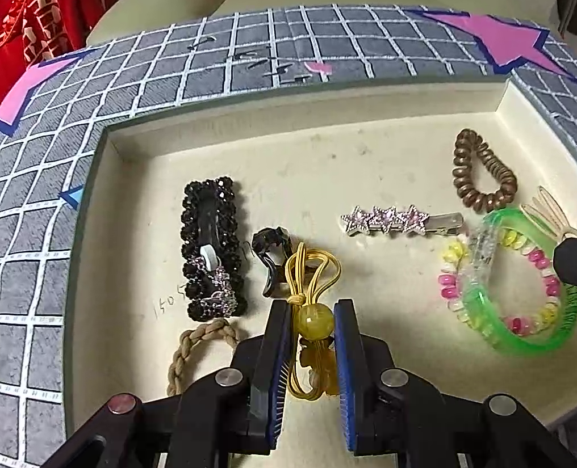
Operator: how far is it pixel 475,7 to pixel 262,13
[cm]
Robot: 49.9cm
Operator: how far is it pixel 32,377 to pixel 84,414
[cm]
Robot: 6.6cm
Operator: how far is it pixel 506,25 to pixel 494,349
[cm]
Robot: 44.0cm
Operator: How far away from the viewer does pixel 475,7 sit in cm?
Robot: 53.2cm
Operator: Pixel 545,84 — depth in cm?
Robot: 26.2cm
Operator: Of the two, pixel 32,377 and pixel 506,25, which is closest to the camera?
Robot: pixel 32,377
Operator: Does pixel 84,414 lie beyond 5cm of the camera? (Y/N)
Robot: Y
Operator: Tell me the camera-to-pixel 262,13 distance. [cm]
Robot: 34.5cm
